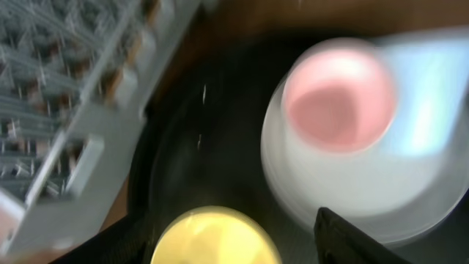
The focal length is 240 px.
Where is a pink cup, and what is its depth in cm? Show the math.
Pixel: (339, 94)
Opposite edges: (340, 39), (340, 152)
Size in the image = 152 − 39 = 113 px
Physical size ≈ 11.8 cm
Depth = focal length × physical size / size in the image = 240 × 11.8 / 113 = 25.1 cm
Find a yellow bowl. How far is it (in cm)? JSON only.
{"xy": [212, 235], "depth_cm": 22.6}
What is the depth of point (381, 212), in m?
0.23
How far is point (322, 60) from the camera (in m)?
0.24
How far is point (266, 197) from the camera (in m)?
0.25
